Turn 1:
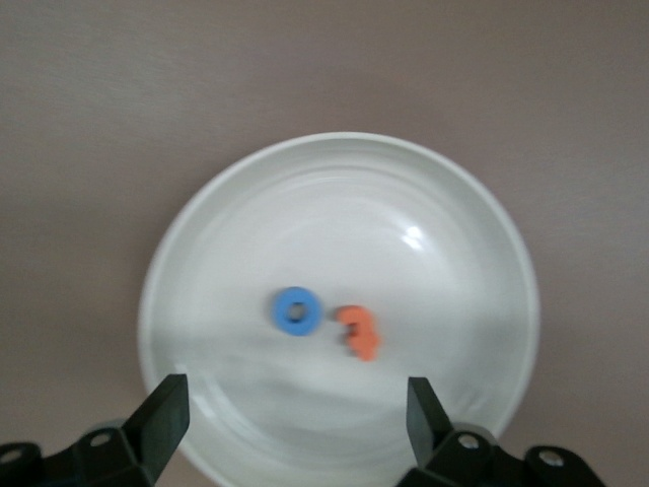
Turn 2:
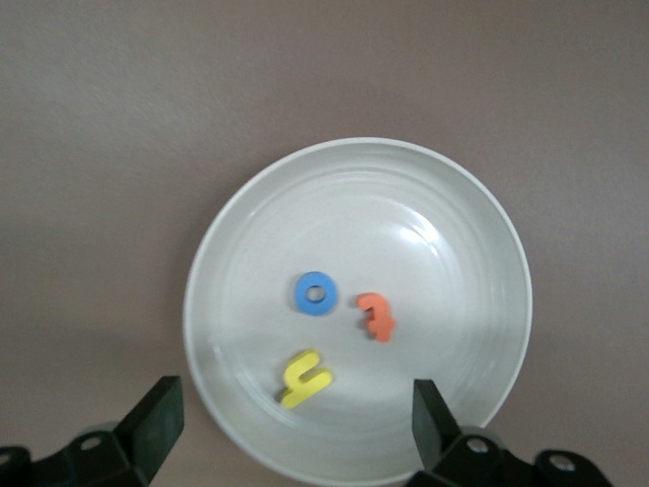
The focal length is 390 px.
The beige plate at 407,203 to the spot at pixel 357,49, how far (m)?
It comes to 0.096 meters.
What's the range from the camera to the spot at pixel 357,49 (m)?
Approximately 0.232 meters.
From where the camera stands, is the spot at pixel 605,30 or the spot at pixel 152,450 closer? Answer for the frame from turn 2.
The spot at pixel 152,450, it seems.
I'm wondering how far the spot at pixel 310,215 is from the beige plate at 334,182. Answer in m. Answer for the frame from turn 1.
It comes to 0.021 meters.
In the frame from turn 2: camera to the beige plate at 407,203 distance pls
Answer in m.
It's roughly 0.234 meters from the lens.
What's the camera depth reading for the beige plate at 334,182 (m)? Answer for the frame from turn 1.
Around 0.203 meters.
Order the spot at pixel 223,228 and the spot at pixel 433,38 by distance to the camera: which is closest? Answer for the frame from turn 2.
Pretty sure it's the spot at pixel 223,228.
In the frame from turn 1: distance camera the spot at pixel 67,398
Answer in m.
The camera is 0.214 meters from the spot at pixel 67,398.
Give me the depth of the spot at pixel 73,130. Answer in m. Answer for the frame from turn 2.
Around 0.217 meters.
